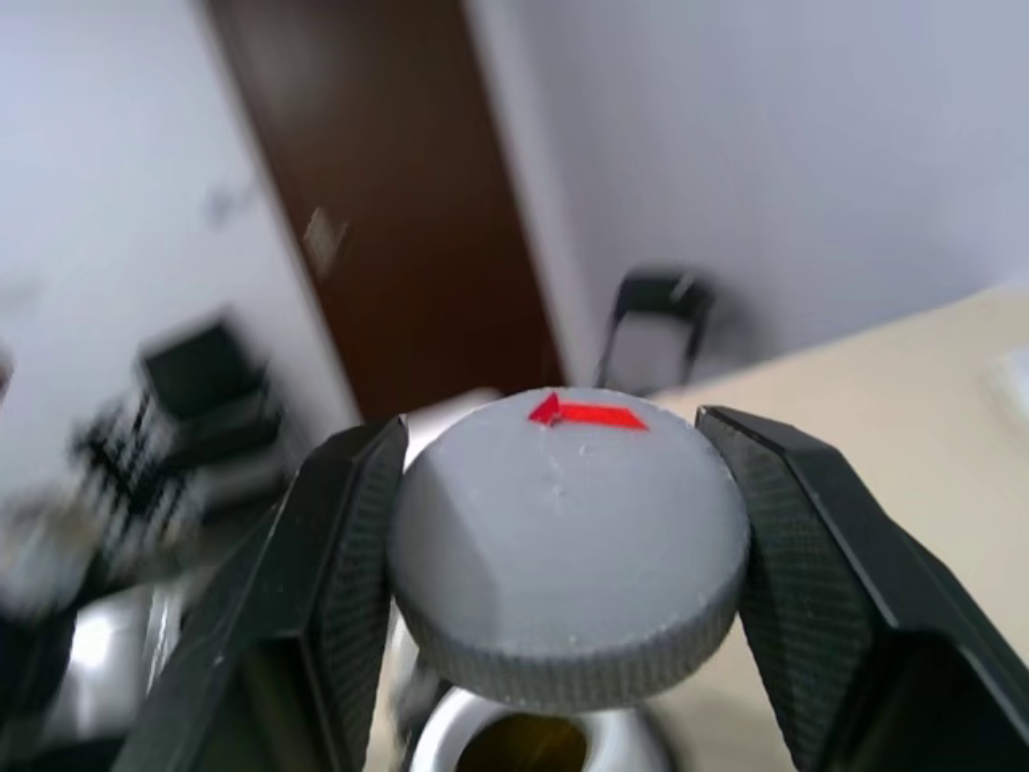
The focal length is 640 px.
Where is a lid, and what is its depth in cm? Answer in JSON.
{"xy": [568, 539], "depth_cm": 8.0}
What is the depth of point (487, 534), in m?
0.082
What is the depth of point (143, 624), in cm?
27.3
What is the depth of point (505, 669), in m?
0.071
